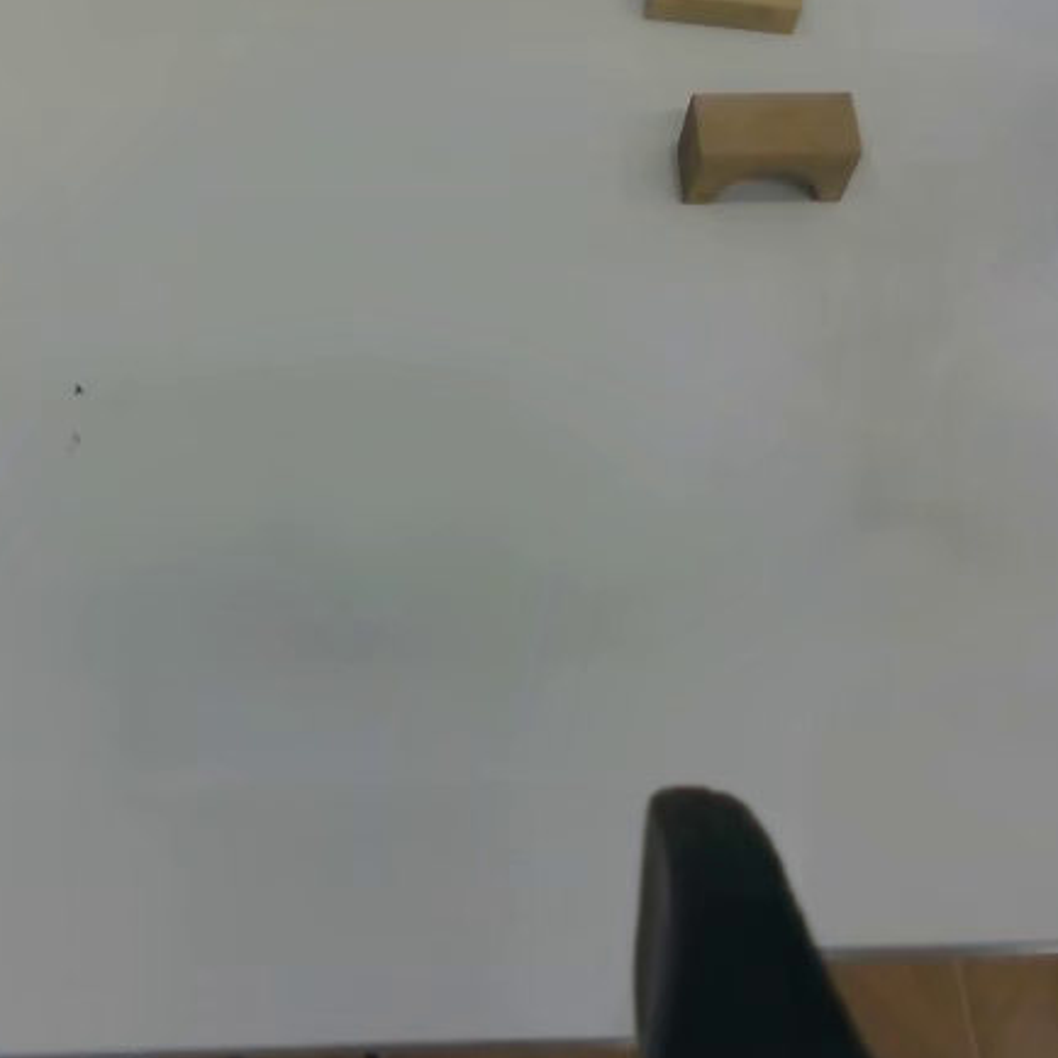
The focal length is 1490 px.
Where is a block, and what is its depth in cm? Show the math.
Pixel: (739, 135)
Edges: (678, 149), (858, 146)
Apparent size = √((858 − 678)² + (149 − 146)²) = 180 px
Actual size ≈ 6.4 cm
Depth = focal length × actual size / apparent size = 1490 × 6.4 / 180 = 53.0 cm
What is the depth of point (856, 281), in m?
0.560
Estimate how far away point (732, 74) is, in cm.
60.1
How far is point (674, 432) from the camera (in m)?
0.533
